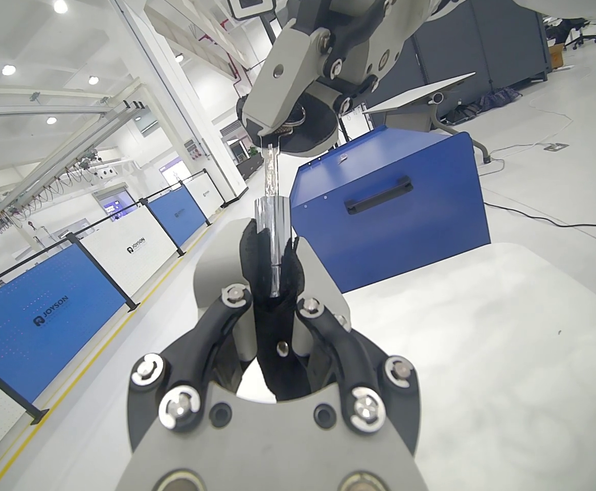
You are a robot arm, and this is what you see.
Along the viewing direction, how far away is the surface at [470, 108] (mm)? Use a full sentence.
In camera coordinates, the surface at [470, 108] has a depth of 3453 mm.
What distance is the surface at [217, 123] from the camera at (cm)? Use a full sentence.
Relative to the camera, the surface at [217, 123] sits at a depth of 756.4 cm.
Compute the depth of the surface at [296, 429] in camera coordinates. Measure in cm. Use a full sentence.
The z-distance from the camera to the surface at [296, 429] is 6.1 cm.
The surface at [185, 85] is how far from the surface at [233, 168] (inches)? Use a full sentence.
The direct distance between the surface at [233, 168] and the surface at [185, 85] works out to 89.4 in.
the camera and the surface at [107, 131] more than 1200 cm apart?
no
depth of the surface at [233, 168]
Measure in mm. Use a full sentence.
The surface at [233, 168] sits 6782 mm from the camera.
